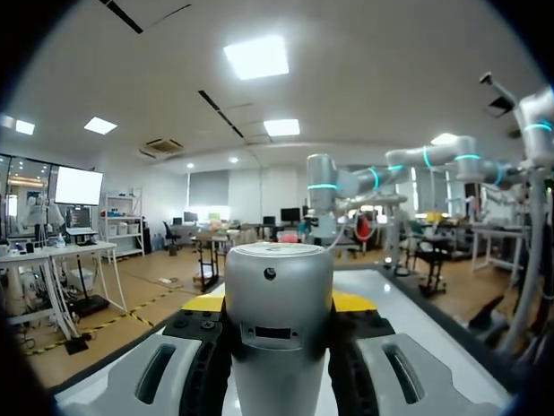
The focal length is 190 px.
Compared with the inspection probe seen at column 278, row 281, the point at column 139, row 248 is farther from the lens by 3.73 meters.
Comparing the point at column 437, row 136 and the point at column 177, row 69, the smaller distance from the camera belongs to the point at column 177, row 69.
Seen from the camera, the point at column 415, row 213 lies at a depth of 3.96 meters.
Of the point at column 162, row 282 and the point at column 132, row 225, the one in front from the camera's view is the point at column 162, row 282.
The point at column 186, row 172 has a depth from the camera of 5.39 meters.
